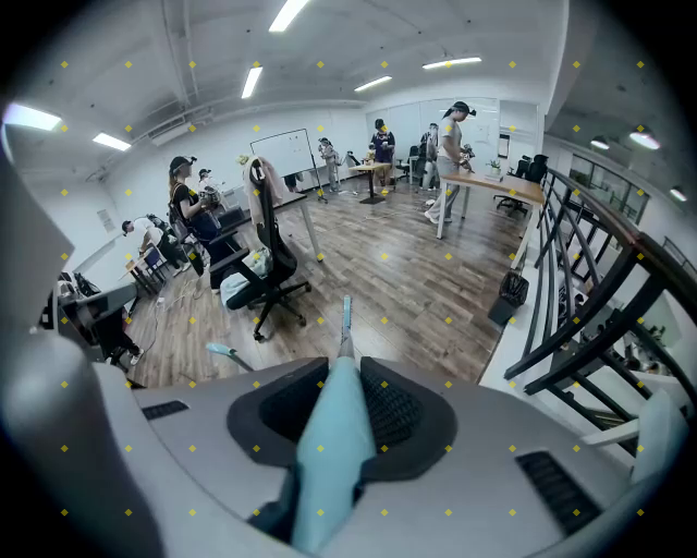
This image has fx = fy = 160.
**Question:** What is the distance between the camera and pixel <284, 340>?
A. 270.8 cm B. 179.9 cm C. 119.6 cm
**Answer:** C. 119.6 cm

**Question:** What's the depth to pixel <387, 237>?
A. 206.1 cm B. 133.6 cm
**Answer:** A. 206.1 cm

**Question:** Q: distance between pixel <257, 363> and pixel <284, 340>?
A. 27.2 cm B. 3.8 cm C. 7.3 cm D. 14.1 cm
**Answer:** A. 27.2 cm

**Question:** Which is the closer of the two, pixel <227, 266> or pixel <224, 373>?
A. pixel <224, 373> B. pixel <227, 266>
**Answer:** B. pixel <227, 266>

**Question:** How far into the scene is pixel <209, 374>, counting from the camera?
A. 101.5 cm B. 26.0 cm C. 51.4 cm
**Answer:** A. 101.5 cm

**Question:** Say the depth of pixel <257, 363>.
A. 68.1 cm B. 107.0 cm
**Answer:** B. 107.0 cm

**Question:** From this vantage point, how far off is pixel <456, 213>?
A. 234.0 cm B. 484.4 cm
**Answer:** A. 234.0 cm

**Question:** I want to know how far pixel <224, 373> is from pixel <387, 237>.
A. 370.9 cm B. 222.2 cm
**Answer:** B. 222.2 cm

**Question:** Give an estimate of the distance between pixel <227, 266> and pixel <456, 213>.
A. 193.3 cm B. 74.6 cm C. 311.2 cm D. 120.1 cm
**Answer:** C. 311.2 cm

